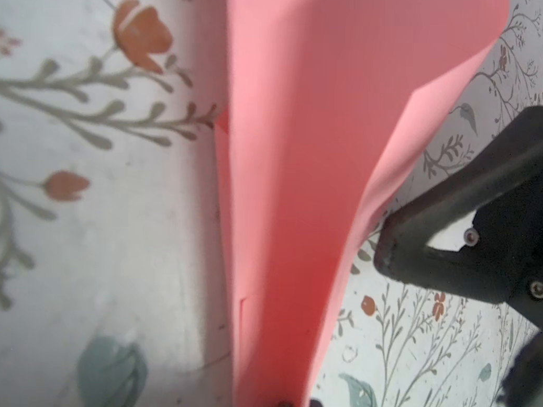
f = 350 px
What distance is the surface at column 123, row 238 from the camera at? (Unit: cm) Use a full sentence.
Relative to the camera, the surface at column 123, row 238 sits at a depth of 7.0 centimeters.
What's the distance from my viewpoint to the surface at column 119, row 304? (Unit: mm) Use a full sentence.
In this image, the depth of the surface at column 119, row 304 is roughly 69 millimeters.
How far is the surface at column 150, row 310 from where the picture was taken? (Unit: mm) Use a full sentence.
In camera coordinates, the surface at column 150, row 310 has a depth of 73 millimeters.
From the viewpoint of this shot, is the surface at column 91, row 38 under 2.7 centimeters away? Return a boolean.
False
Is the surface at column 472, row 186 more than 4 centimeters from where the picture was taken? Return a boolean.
True
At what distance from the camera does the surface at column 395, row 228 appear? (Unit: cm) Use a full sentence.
The camera sees the surface at column 395, row 228 at a depth of 8.4 centimeters.
